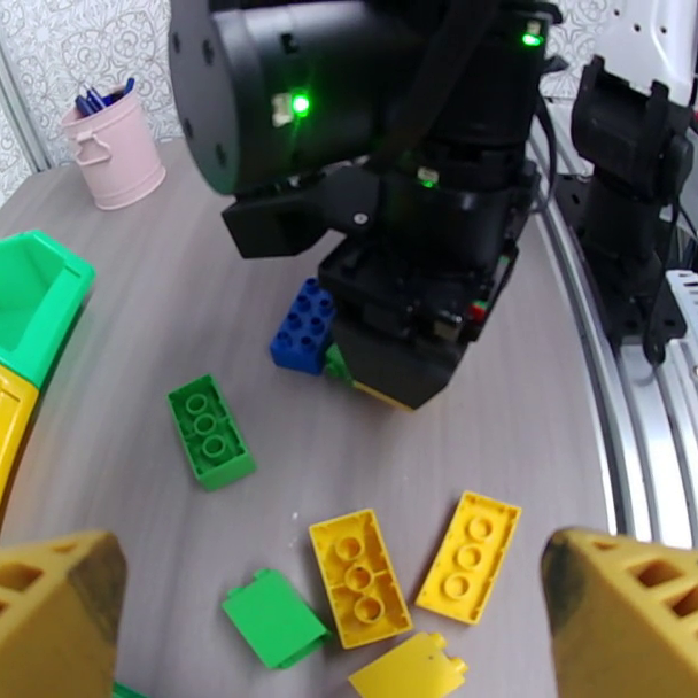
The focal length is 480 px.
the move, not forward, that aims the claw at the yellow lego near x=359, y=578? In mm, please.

That's 15 mm right and 111 mm down.

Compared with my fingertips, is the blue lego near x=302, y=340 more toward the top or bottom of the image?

The blue lego near x=302, y=340 is closer to the top edge than the fingertips.

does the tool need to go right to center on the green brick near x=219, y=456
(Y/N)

N

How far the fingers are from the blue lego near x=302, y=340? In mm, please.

The fingertips are 209 mm from the blue lego near x=302, y=340.

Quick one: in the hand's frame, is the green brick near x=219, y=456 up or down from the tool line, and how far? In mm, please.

The gripper's vertical error to the green brick near x=219, y=456, expressed in its own frame, is 91 mm down.

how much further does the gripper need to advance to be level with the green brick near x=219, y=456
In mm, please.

135 mm ahead.

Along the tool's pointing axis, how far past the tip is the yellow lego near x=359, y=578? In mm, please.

Roughly 70 mm ahead of the tips.

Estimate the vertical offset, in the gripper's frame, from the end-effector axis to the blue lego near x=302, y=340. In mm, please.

For the arm to point straight at the blue lego near x=302, y=340, its up/down shift in the gripper's frame is 54 mm down.

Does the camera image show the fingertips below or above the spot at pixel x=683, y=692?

In the camera image, the fingertips are above the spot at pixel x=683, y=692.

